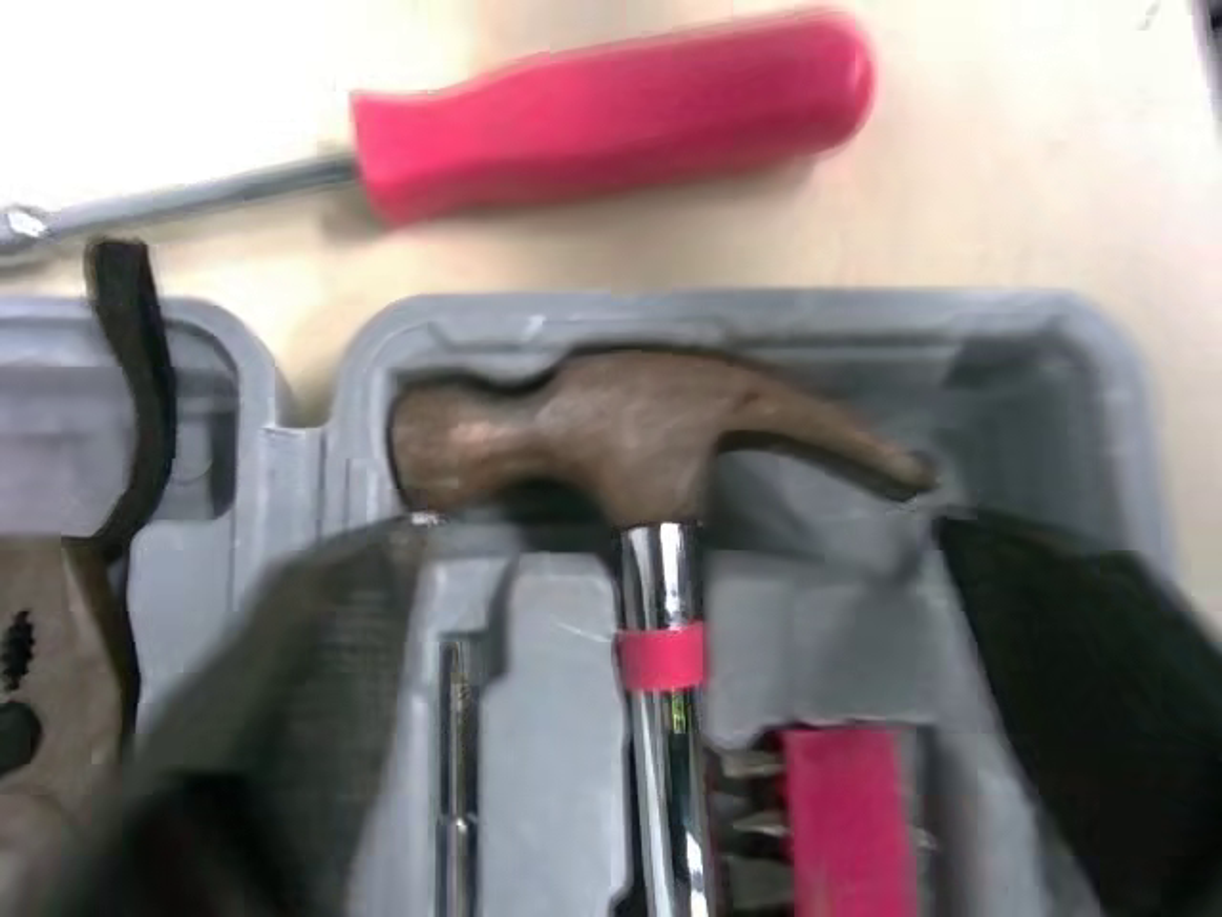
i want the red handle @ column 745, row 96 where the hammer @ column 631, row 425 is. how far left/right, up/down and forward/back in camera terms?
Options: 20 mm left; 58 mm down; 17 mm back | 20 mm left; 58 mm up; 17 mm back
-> 20 mm left; 58 mm down; 17 mm back
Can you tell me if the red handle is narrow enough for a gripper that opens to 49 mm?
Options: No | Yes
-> Yes
